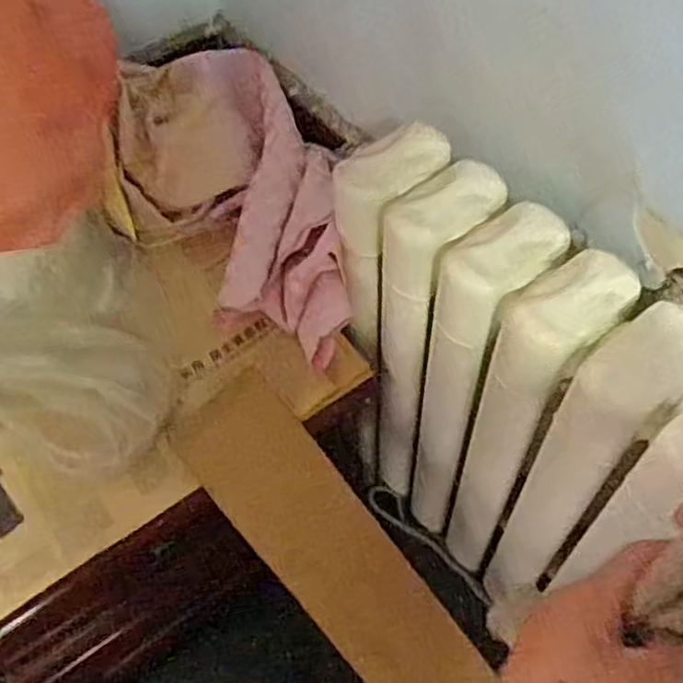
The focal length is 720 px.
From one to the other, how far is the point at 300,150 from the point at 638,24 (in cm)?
36.4

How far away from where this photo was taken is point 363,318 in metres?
0.640

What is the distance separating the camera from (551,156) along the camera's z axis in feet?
1.732

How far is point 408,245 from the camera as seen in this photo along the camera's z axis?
52.5 centimetres

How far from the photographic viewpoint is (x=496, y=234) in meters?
0.506

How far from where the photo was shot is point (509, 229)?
0.504 metres

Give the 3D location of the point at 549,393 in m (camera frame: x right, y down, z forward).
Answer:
(0.142, 0.035, 0.487)

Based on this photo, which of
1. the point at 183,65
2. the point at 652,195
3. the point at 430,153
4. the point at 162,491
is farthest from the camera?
the point at 183,65

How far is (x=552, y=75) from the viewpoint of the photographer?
0.488 meters

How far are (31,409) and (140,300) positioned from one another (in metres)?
0.144

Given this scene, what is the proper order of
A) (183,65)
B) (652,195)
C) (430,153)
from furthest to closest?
(183,65) > (430,153) > (652,195)

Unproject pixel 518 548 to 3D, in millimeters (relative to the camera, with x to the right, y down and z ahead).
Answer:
(162, 188, 653)

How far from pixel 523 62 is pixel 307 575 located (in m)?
0.446

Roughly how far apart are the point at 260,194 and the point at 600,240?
0.311m

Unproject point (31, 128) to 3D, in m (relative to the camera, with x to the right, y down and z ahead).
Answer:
(-0.195, -0.134, 0.449)

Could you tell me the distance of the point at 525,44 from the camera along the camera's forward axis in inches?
19.51

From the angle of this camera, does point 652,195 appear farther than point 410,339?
No

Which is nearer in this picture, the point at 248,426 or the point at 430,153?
the point at 430,153

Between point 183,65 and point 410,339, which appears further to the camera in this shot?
point 183,65

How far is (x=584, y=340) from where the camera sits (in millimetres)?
450

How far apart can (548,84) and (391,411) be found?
0.366 meters

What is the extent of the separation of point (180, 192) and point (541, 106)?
354mm

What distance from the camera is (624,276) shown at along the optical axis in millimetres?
473
